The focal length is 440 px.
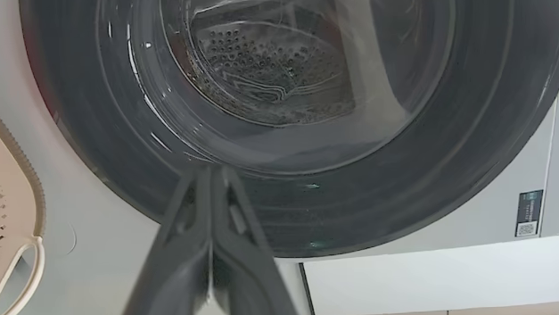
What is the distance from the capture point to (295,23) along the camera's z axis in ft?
1.342

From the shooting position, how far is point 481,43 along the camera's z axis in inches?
14.99

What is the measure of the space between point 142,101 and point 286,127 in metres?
0.152

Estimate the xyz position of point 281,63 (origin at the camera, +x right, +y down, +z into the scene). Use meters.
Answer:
(0.003, -0.092, 0.432)

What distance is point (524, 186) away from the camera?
453mm

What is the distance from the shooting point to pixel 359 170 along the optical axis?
44.0 cm

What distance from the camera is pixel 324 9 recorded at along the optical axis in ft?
1.309

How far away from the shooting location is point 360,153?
455mm

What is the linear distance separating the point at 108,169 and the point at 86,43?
128 millimetres

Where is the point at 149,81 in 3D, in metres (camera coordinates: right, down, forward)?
(-0.125, -0.072, 0.408)

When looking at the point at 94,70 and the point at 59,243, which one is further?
the point at 59,243

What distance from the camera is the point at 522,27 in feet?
1.170

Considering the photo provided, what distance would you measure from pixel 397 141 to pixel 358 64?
81mm

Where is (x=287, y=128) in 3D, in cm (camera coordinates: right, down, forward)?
(0.8, -2.9, 46.3)

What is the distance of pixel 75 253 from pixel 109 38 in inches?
12.35

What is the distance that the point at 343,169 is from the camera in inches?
17.38

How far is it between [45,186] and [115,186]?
115mm

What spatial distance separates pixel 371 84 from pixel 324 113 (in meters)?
0.055

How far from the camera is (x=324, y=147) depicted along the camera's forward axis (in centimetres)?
46.4
